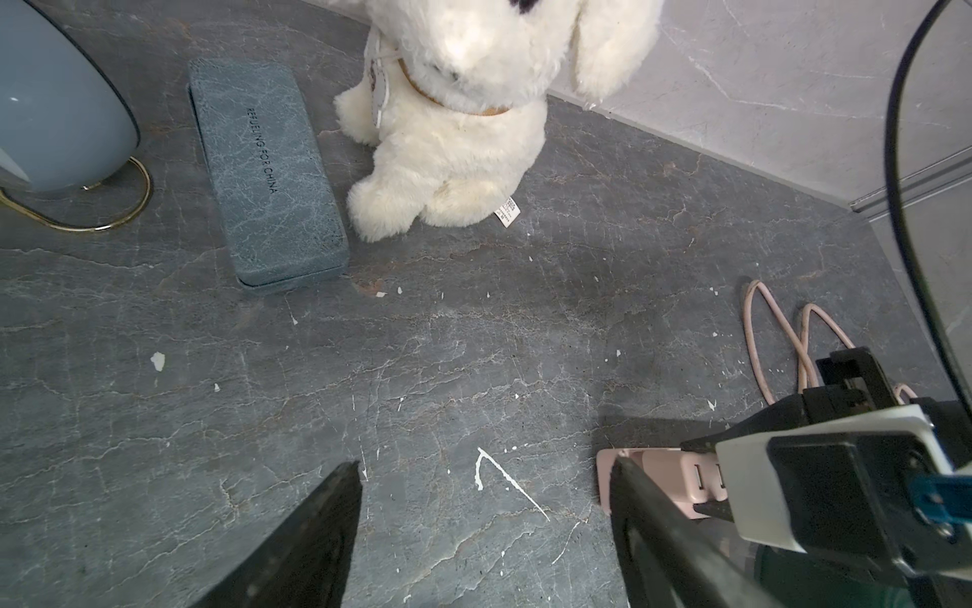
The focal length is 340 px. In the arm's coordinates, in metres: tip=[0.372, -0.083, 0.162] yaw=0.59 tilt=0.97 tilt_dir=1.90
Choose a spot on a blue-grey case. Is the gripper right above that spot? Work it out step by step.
Blue-grey case: pixel (271, 186)
Going straight down, the gripper lands at: (405, 474)
Offset right in the image ≈ -0.107 m
Offset up in the image ≈ 0.158 m
Image right, in the arm's axes = (cos(yaw), sin(yaw)) = (cos(0.59), sin(0.59)) = (0.831, 0.556)
Image up, in the arm's axes = (-sin(yaw), cos(yaw)) = (-0.556, 0.831)
Move = offset right × image right + offset up × image up = -0.107 × (0.831, 0.556) + 0.158 × (-0.556, 0.831) = (-0.177, 0.072) m
Goal = tip + move = (0.372, -0.083) + (-0.177, 0.072) = (0.195, -0.011) m
Distance to move = √((-0.177)² + 0.072²) = 0.191 m
Lined up (within 0.02 m)? 0.191 ≥ 0.02, so no
